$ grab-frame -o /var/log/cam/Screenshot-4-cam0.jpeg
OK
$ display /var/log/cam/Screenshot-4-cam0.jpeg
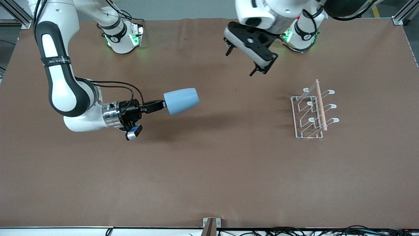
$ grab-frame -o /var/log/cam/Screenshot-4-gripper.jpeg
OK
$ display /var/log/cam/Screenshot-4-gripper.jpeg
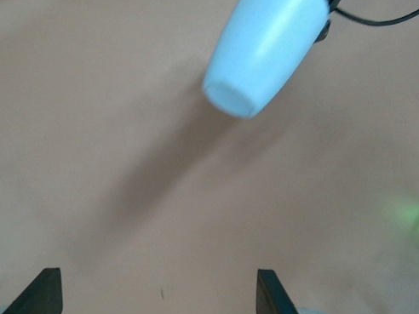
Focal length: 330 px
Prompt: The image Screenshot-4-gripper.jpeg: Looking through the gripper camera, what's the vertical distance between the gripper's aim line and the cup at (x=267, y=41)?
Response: 17.3 cm up.

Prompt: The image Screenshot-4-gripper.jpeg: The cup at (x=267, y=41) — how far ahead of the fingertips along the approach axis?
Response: Roughly 18.8 cm.

